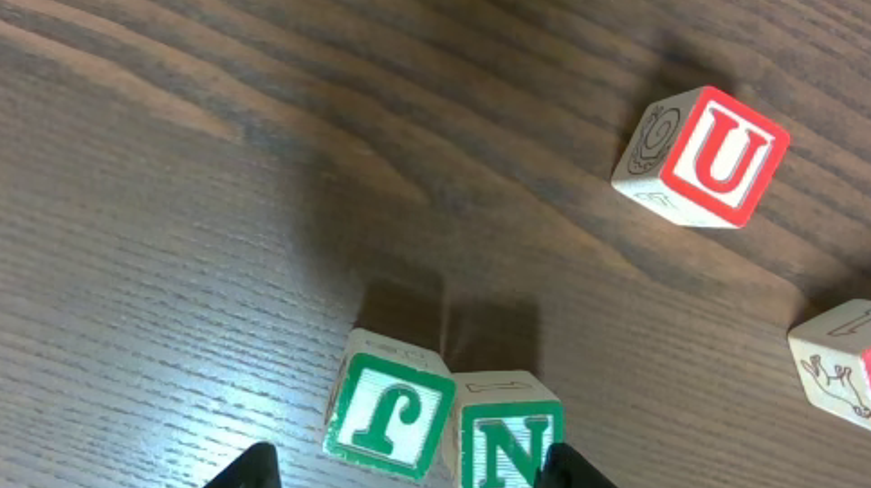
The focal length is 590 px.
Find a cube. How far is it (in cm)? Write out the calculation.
Location: (394, 389)
Edges: (371, 466), (408, 344)
Apparent size = sqrt((408 - 371)^2 + (466 - 344)^2) = 127 px
True size ≈ 3.5 cm
Depth = focal length * true size / apparent size = 590 * 3.5 / 127 = 16.3 cm
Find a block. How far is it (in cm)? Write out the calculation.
Location: (707, 150)
Edges: (639, 126), (763, 192)
Apparent size = sqrt((763 - 639)^2 + (192 - 126)^2) = 140 px
True size ≈ 4.0 cm
Depth = focal length * true size / apparent size = 590 * 4.0 / 140 = 16.9 cm
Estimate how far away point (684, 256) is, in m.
0.194
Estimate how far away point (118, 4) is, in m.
0.168
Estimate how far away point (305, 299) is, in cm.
18.3
